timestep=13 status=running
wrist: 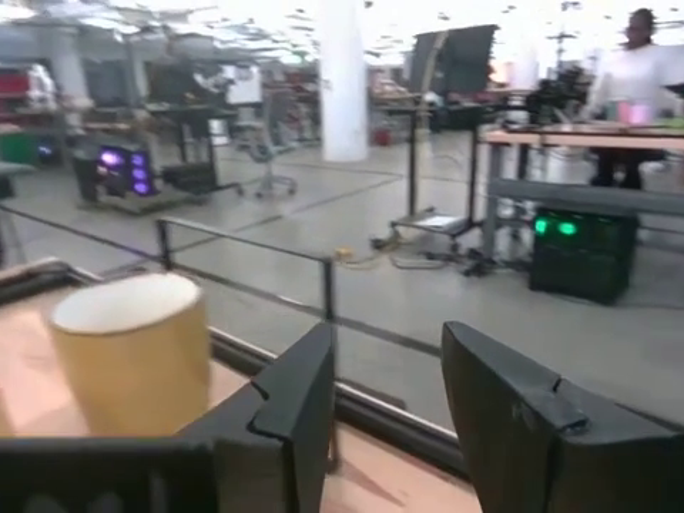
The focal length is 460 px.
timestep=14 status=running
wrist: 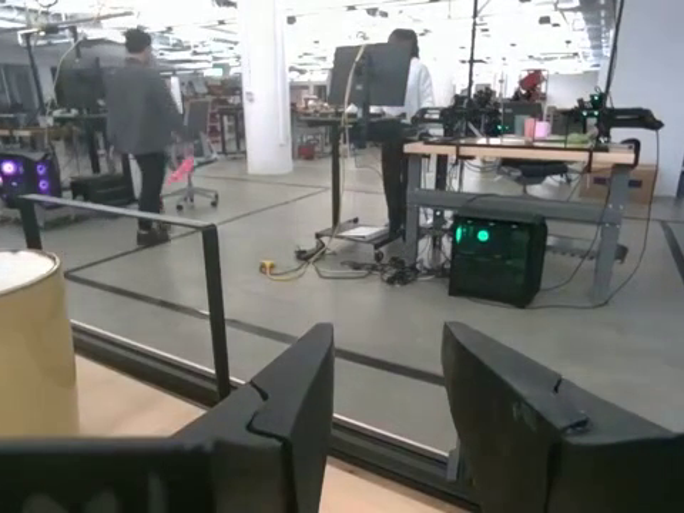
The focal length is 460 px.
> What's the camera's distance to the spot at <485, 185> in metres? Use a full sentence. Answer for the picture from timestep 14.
The distance from the camera to the spot at <485, 185> comes out to 2.87 m.
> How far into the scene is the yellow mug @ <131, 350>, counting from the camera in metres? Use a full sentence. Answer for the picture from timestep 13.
The range from the camera to the yellow mug @ <131, 350> is 0.26 m.
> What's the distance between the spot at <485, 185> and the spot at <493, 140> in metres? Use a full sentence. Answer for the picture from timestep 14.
The spot at <485, 185> and the spot at <493, 140> are 0.35 m apart.
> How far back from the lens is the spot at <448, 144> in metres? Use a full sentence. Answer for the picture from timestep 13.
Relative to the camera, the spot at <448, 144> sits at a depth of 4.55 m.
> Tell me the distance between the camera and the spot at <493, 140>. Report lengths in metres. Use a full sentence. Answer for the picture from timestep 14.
The spot at <493, 140> has a depth from the camera of 2.60 m.
